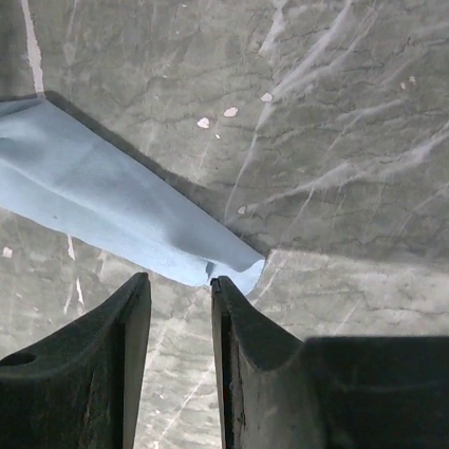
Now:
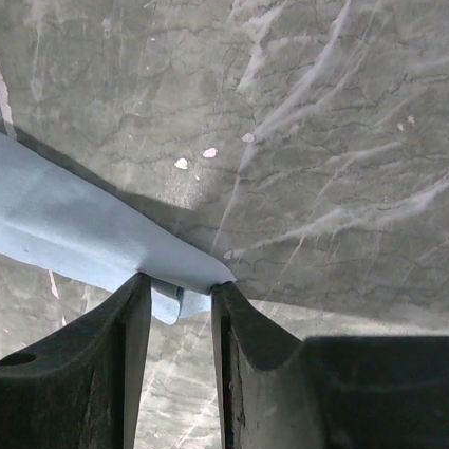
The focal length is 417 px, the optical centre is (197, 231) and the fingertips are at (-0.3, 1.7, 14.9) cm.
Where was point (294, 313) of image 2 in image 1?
[301, 265]
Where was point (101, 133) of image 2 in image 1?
[129, 95]
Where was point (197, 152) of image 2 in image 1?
[218, 112]
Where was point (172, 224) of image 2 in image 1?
[191, 181]
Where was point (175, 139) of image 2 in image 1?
[199, 100]
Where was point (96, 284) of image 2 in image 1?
[118, 253]
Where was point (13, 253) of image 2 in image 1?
[40, 218]
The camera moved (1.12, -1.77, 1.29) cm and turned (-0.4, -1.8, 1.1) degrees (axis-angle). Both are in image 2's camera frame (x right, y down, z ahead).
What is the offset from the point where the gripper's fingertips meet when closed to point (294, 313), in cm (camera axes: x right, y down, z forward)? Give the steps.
Same point in image 1: (301, 265)
Lens distortion: small
Without the rotation = (301, 265) rotated by (0.4, 1.8, -1.1) degrees = (316, 260)
Shift in y = 260 - 313 = -53 px
Pixels from centre = 260 - 231 = 29 px
Depth = (focal length * move down - pixels from centre * move ahead) / shift = (417 * (-1.77) - 29 * 1.29) / (-53) = (-738.09 - 37.41) / (-53) = -775.5 / (-53) = 14.6 cm
Right of the camera = (x - centre x) * depth / focal length = (294 - 197) * 14.6 / 417 = 3.4 cm
Down from the camera = (y - centre y) * depth / focal length = (313 - 231) * 14.6 / 417 = 2.9 cm
Offset = (right, down, depth) - fingertips = (3.4, 2.9, 14.6) - (-0.3, 1.7, 14.9) = (3.7, 1.2, -0.3) cm
Would the fingertips close on that exact spot? maybe
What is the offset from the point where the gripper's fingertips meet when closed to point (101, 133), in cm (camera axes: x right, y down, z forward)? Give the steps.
Same point in image 1: (129, 95)
Lens distortion: small
Without the rotation = (129, 95) rotated by (0.4, 1.8, -1.1) degrees = (140, 94)
Shift in x = 140 - 101 = 39 px
Pixels from centre = 140 - 197 = -57 px
Depth = (focal length * move right - pixels from centre * move ahead) / shift = (417 * 1.12 - (-57) * 1.29) / 39 = (467.04 - (-73.53)) / 39 = 540.57 / 39 = 13.9 cm
Right of the camera = (x - centre x) * depth / focal length = (101 - 197) * 13.9 / 417 = -3.2 cm
Down from the camera = (y - centre y) * depth / focal length = (133 - 231) * 13.9 / 417 = -3.3 cm
Offset = (right, down, depth) - fingertips = (-3.2, -3.3, 13.9) - (-0.3, 1.7, 14.9) = (-2.9, -5.0, -1.0) cm
Would the fingertips close on that exact spot? no
